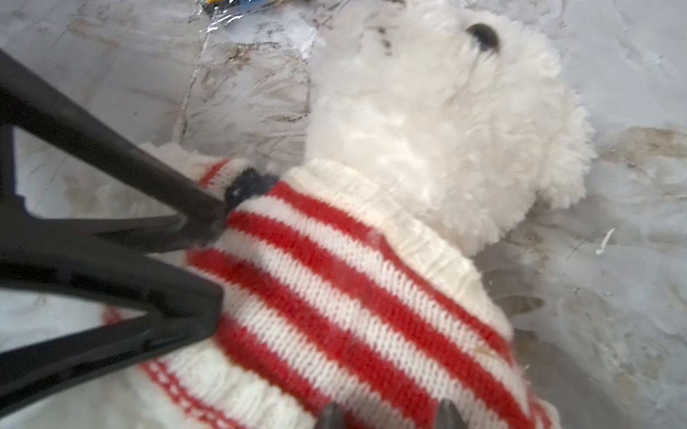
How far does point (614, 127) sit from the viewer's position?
0.689ft

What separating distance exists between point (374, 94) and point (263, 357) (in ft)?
0.289

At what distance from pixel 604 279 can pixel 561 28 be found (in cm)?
18.3

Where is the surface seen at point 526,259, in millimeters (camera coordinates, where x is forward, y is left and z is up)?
(186, -97, -22)

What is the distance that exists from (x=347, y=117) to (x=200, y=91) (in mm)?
206

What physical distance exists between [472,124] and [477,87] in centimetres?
1.3

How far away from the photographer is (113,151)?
11.8cm

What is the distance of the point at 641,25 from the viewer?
24.2 cm

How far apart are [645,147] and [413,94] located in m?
0.170

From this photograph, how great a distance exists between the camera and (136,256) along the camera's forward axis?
0.089 meters

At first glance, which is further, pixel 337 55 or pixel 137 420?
pixel 337 55

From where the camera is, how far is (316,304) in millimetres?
108

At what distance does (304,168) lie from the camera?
13.8cm

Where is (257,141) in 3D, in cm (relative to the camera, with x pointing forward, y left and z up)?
(26.6, 5.7, 4.8)

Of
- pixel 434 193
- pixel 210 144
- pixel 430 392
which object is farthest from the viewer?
pixel 210 144

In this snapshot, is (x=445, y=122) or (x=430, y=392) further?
(x=445, y=122)

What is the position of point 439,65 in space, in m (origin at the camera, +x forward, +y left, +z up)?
(0.127, -0.034, 0.049)

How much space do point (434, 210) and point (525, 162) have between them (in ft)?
0.148

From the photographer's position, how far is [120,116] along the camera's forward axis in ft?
1.007

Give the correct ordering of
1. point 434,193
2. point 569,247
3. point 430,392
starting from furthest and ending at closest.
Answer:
point 569,247
point 434,193
point 430,392

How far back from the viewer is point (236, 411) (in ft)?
0.326

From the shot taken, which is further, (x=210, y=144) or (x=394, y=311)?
(x=210, y=144)

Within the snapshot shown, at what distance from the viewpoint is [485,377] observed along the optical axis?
10.0cm
